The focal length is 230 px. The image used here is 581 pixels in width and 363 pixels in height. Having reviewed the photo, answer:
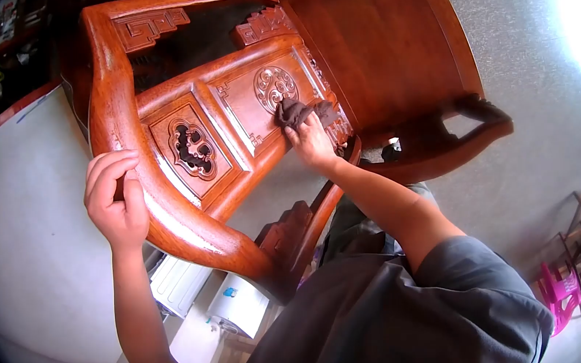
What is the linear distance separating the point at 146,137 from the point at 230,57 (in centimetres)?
25.7

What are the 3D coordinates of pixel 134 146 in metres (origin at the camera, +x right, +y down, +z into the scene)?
(-0.210, -0.044, 0.248)

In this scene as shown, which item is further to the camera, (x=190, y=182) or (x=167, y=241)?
(x=190, y=182)

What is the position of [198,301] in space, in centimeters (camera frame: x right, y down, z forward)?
(-96.8, 125.3, 198.5)

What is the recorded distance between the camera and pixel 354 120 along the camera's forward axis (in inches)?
29.78

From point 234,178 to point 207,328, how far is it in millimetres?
2324

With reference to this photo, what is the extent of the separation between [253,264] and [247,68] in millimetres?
402

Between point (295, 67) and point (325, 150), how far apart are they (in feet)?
0.85

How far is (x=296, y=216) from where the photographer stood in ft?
1.60

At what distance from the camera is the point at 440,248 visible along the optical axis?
219mm

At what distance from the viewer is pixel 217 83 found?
15.61 inches

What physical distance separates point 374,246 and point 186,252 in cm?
34.4

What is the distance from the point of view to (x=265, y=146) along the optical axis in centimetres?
47.4

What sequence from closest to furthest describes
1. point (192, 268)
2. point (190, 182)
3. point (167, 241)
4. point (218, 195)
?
point (167, 241), point (190, 182), point (218, 195), point (192, 268)

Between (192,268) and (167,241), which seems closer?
(167,241)

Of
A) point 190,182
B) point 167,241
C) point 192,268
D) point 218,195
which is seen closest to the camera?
point 167,241

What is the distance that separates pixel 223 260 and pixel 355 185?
0.27 meters

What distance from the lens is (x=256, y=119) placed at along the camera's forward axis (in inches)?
18.20

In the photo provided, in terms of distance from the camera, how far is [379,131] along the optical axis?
2.405 feet

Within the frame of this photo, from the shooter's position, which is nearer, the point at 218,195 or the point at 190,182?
the point at 190,182

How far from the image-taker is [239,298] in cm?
173.0

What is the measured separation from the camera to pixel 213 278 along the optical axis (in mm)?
2105

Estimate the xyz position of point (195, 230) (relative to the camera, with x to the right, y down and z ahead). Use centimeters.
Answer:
(-13.9, 7.1, 30.5)
